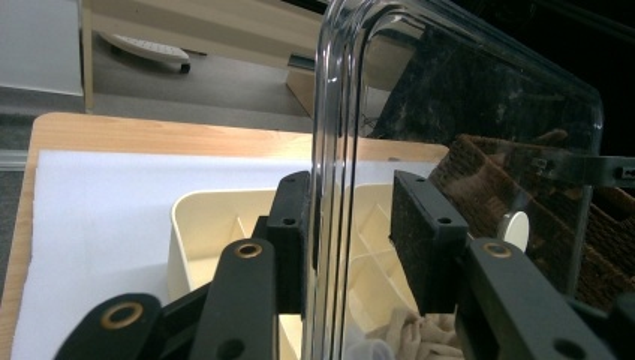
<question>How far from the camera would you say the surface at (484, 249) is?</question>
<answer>7 cm</answer>
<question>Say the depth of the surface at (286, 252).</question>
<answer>8 cm</answer>
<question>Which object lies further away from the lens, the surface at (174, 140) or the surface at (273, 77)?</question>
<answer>the surface at (273, 77)</answer>
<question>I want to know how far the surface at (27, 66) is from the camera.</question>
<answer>106 cm</answer>
